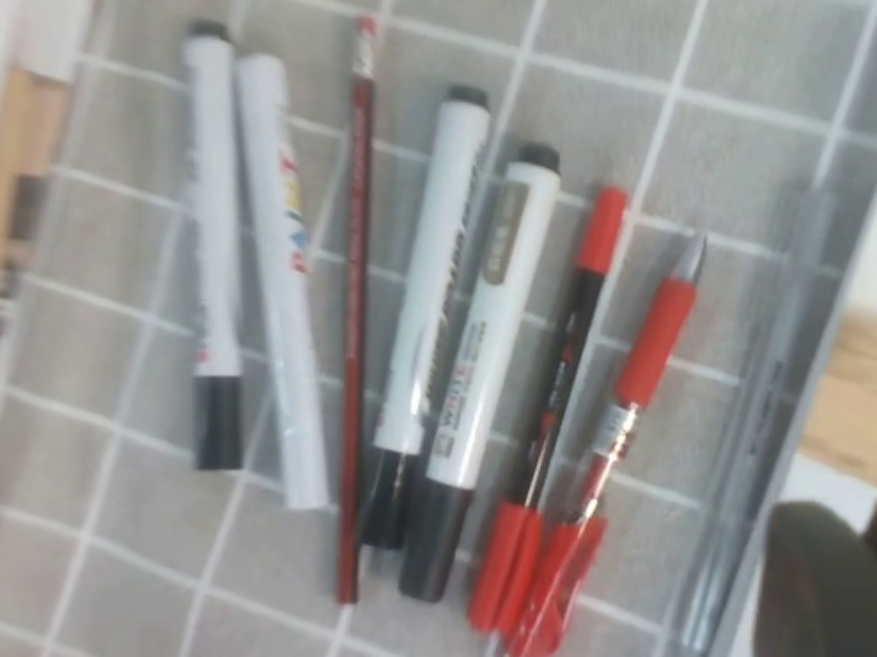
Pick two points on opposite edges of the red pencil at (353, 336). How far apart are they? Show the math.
Real span ≈ 18.7 cm
Endpoints: (344, 603), (365, 17)
Span in the image = √((365 − 344)² + (603 − 17)²) = 586 px
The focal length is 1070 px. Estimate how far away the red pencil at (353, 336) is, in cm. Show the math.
Depth = focal length × real span / span in the image = 1070 × 18.7 / 586 = 34.1 cm
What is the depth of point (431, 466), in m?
0.326
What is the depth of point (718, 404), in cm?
32.1
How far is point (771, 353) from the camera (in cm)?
31.7
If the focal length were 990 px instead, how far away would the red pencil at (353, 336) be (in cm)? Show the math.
Depth = focal length × real span / span in the image = 990 × 18.7 / 586 = 31.6 cm
